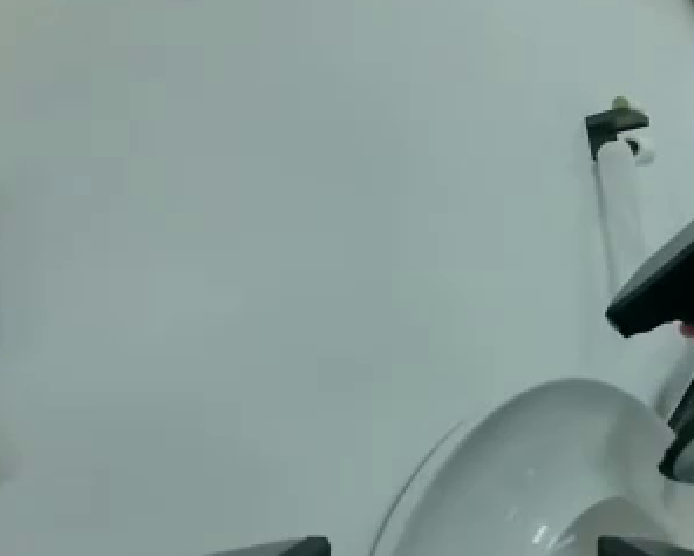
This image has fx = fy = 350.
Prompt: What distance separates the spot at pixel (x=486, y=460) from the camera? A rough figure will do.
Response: The camera is 129 millimeters from the spot at pixel (x=486, y=460).

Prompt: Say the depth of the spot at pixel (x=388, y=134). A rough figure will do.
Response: Depth: 433 millimeters.

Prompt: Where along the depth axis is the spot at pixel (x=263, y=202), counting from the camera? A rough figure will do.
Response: It's 367 millimeters away.

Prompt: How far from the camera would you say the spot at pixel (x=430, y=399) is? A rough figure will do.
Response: Roughly 425 millimeters.

